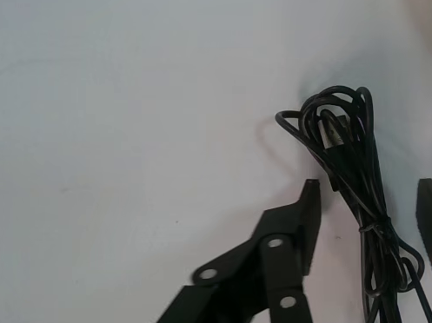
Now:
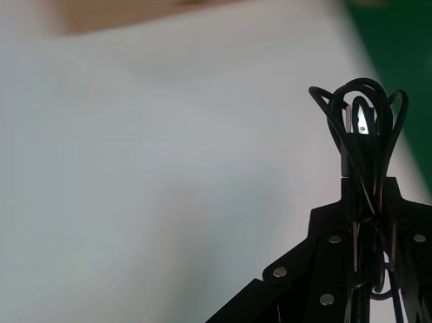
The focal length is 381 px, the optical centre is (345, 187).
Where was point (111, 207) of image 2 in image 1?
out of view
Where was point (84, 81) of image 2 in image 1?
out of view
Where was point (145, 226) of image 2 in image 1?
out of view
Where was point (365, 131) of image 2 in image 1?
moved
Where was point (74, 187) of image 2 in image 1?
out of view
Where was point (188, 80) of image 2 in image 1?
out of view
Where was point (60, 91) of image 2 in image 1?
out of view
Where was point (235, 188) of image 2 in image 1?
out of view
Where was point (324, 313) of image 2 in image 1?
on the gripper
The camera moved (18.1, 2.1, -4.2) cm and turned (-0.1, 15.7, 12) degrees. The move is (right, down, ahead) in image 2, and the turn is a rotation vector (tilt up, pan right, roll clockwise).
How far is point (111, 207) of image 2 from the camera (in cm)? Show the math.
In image 1: out of view, so can't triangulate
Estimated depth: about 25.4 cm
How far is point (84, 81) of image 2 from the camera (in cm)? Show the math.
In image 1: out of view, so can't triangulate
Estimated depth: about 25.3 cm
